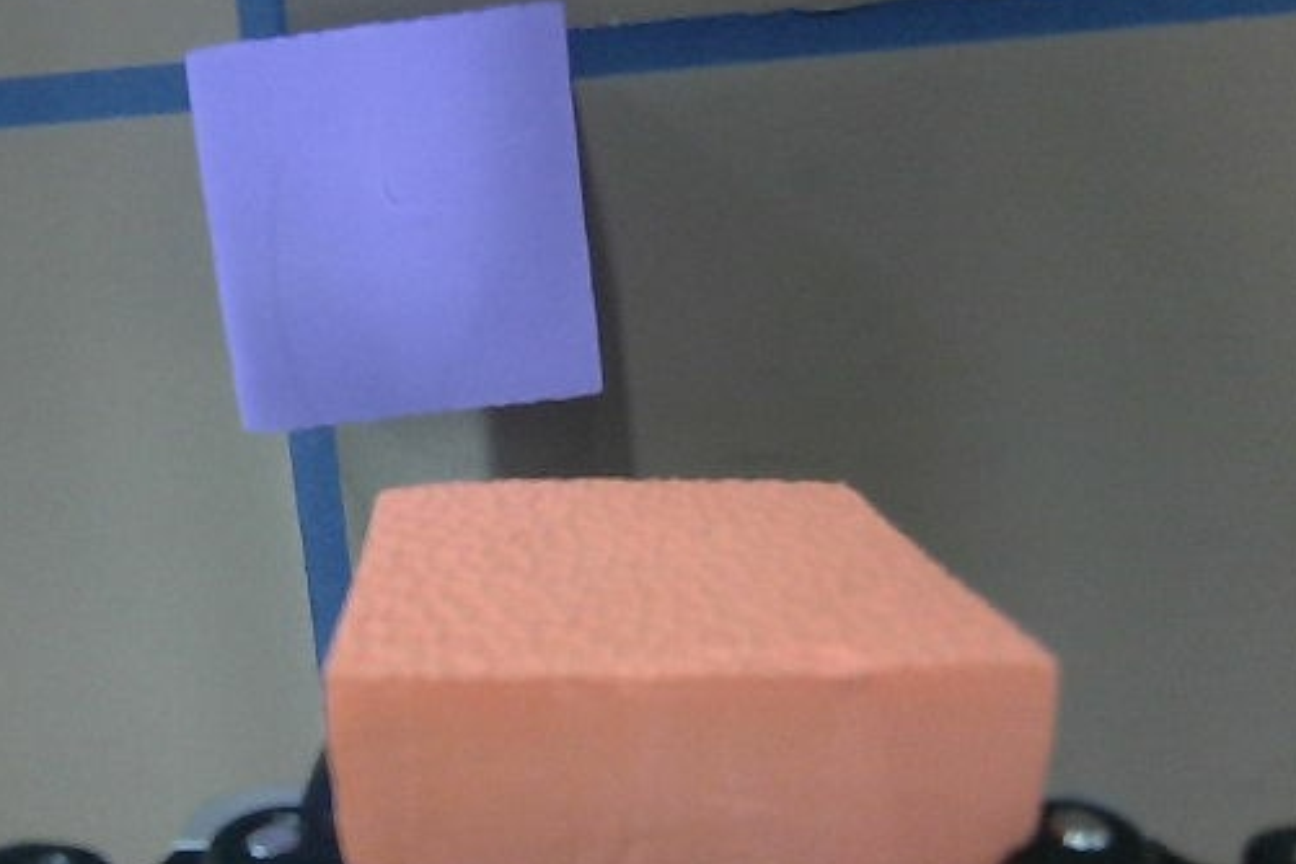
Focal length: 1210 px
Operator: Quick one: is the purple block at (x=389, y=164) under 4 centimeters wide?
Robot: no
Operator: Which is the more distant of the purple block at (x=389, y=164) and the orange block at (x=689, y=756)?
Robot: the purple block
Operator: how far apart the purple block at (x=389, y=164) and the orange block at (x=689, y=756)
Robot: approximately 11.7 centimeters
